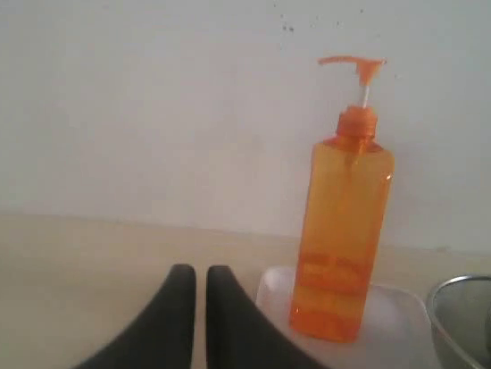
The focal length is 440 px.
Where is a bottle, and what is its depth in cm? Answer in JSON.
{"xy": [353, 167], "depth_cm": 38.6}
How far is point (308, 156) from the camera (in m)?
0.642
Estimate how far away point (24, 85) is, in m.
0.618
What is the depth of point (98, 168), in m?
0.664
